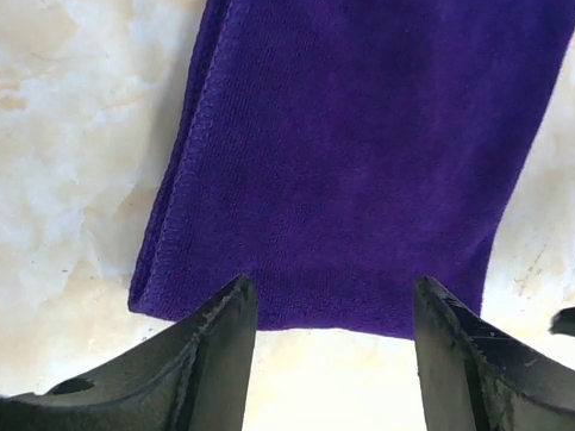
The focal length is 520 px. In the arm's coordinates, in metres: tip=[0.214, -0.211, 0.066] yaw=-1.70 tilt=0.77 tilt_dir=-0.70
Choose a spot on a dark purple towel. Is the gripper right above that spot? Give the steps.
Dark purple towel: pixel (382, 41)
Going straight down, the gripper lands at: (274, 247)
Error right in the image: about 0.042 m
Error up in the image: about 0.073 m
Image right, in the arm's axes = (cos(yaw), sin(yaw)) = (cos(-1.70), sin(-1.70)) = (-0.129, -0.992)
Image up, in the arm's axes = (-sin(yaw), cos(yaw)) = (0.992, -0.129)
Move = error right * image right + error up * image up = 0.042 * (-0.129, -0.992) + 0.073 * (0.992, -0.129) = (0.067, -0.051) m
New position = tip + move = (0.214, -0.211) + (0.067, -0.051) = (0.281, -0.262) m
Distance to move = sqrt(0.067^2 + (-0.051)^2) = 0.084 m
Lined up (within 0.02 m)? 0.084 >= 0.02, so no
